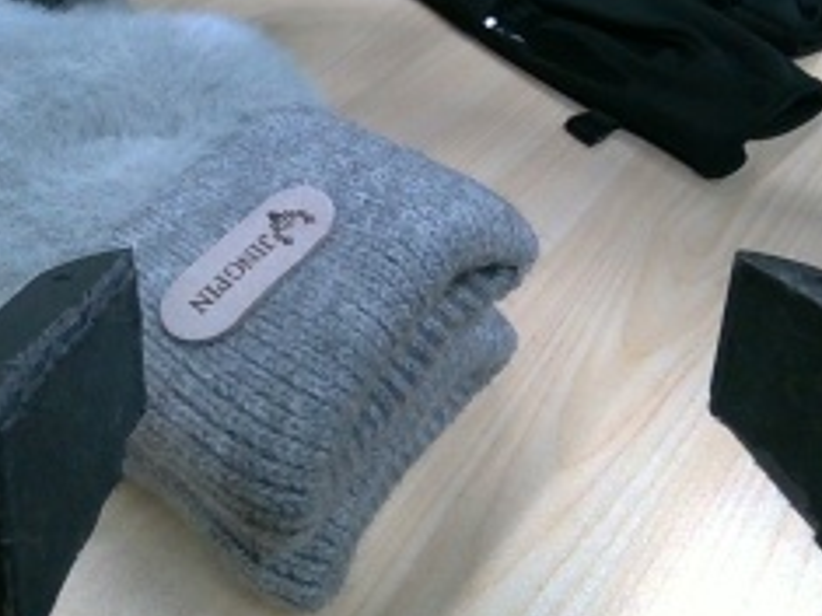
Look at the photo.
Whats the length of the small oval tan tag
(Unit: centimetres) 4.1
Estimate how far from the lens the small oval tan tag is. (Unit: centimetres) 14.8
